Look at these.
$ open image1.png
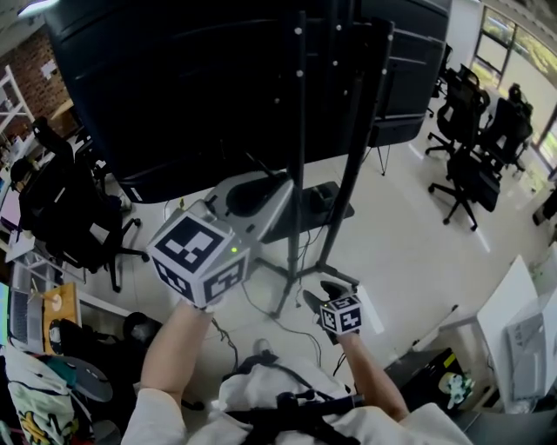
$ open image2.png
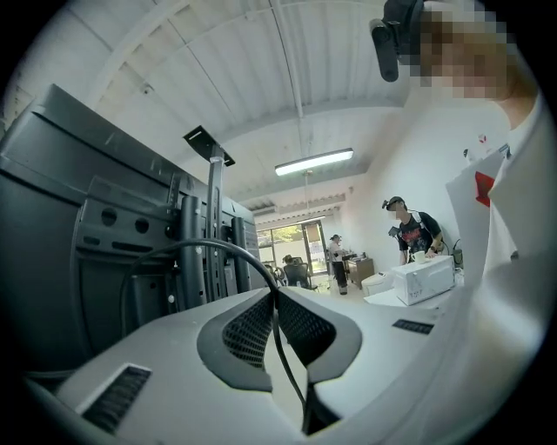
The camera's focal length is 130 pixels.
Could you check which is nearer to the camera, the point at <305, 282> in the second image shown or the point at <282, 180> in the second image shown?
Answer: point at <305, 282> in the second image shown
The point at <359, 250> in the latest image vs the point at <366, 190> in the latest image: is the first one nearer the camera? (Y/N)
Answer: N
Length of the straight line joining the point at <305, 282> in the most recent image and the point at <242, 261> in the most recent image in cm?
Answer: 252
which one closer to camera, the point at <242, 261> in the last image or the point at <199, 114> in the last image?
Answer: point at <242, 261> in the last image
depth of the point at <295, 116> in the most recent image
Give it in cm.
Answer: 132
